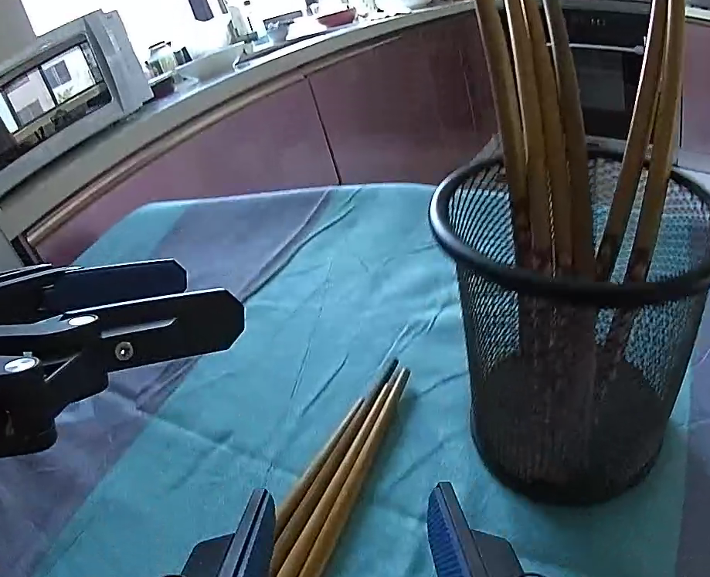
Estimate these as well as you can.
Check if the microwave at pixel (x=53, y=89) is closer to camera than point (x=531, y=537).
no
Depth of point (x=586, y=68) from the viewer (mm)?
1817
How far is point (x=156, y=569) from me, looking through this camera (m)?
0.156
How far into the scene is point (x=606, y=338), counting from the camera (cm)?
10.0
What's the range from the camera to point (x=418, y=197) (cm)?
33.5
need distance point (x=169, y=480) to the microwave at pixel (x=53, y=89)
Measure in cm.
82.9
